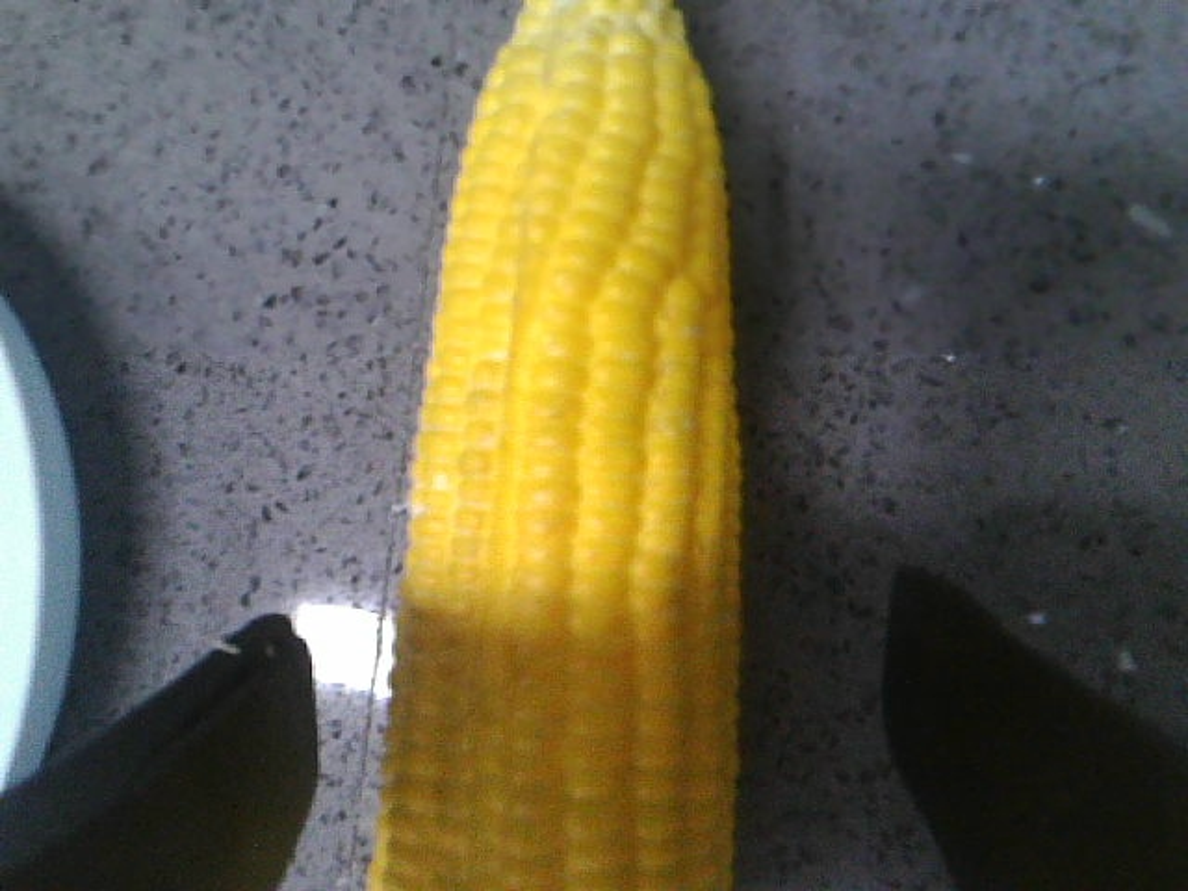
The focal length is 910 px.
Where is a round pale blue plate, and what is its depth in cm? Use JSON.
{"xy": [39, 509], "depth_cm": 16.6}
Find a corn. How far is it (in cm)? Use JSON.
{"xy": [563, 756], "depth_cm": 11.2}
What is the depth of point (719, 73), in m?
0.168
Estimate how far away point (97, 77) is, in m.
0.195
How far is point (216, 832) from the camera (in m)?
0.090
